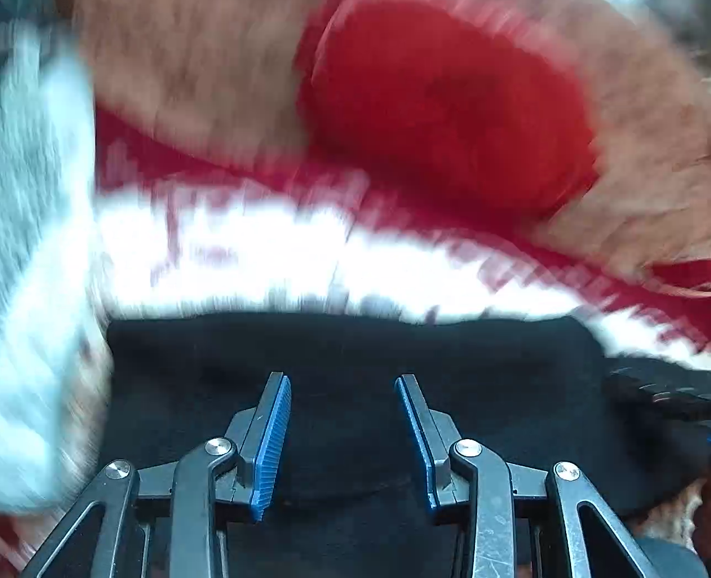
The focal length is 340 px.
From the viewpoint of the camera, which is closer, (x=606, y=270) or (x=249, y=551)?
(x=249, y=551)

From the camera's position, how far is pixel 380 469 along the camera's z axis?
0.432 ft

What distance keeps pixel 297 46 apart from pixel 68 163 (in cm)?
31.0

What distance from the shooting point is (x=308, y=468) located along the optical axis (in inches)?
4.95

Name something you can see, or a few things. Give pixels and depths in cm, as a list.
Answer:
- tan fuzzy blanket (190, 53): 38.1 cm
- black pants (344, 362): 15.2 cm
- red cushion (449, 107): 33.0 cm

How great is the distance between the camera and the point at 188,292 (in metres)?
0.195

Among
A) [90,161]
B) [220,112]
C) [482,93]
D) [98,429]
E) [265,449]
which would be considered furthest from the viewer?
[220,112]

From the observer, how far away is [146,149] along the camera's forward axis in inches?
12.14

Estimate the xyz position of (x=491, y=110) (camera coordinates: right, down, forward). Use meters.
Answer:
(0.157, -0.204, 0.328)

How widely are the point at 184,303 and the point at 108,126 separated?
0.285 meters

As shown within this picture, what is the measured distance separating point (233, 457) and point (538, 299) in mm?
271

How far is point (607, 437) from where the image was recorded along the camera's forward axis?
156 millimetres

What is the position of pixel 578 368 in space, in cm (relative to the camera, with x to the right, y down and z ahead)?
(14.7, 5.0, 18.4)

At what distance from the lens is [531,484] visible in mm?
67

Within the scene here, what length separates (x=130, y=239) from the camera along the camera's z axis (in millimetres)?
220

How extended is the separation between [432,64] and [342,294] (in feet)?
0.922

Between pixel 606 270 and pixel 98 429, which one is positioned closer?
pixel 98 429

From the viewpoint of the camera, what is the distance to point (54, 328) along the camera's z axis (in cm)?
13.8
